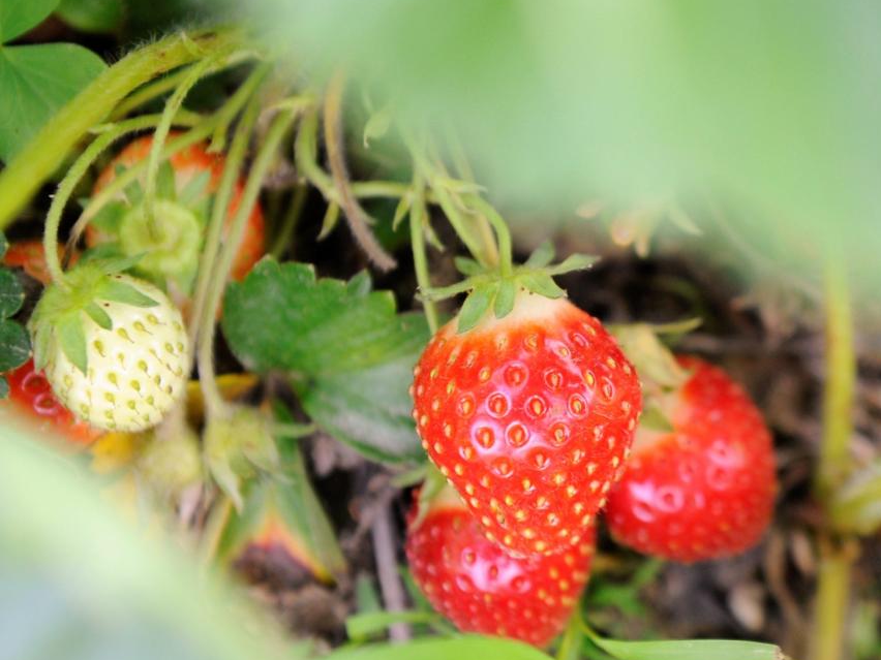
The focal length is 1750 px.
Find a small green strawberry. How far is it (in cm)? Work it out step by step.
Location: (110, 347)
Endpoints: (63, 276), (160, 419)
Span in pixels = sqrt((160 - 63)**2 + (419 - 276)**2) = 173 px
Actual span ~ 2.1 cm
Depth = focal length * actual span / span in pixels = 1750 * 2.1 / 173 = 21.2 cm
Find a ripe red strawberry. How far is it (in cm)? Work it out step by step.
Location: (527, 419)
Endpoints: (519, 296), (547, 553)
Span in pixels = sqrt((547 - 519)**2 + (553 - 296)**2) = 259 px
Actual span ~ 3.1 cm
Depth = focal length * actual span / span in pixels = 1750 * 3.1 / 259 = 20.9 cm
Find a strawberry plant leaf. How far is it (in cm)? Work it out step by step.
Location: (333, 351)
Endpoints: (248, 275), (420, 446)
Span in pixels = sqrt((420 - 248)**2 + (446 - 275)**2) = 243 px
Actual span ~ 3.3 cm
Depth = focal length * actual span / span in pixels = 1750 * 3.3 / 243 = 23.8 cm
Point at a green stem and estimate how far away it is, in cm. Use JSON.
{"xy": [830, 551], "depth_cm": 28.2}
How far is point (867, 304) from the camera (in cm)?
29.3
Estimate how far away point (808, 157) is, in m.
0.139
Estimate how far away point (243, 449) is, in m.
0.233
